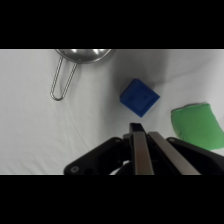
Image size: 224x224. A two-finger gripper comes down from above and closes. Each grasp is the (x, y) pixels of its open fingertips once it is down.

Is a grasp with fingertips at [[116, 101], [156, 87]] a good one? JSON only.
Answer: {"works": true}

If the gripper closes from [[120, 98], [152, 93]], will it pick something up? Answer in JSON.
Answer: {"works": false, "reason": "too_narrow"}

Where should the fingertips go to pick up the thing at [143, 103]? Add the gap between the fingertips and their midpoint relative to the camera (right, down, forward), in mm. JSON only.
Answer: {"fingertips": [[125, 108], [148, 83]], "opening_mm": 69, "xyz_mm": [52, -37, 259]}

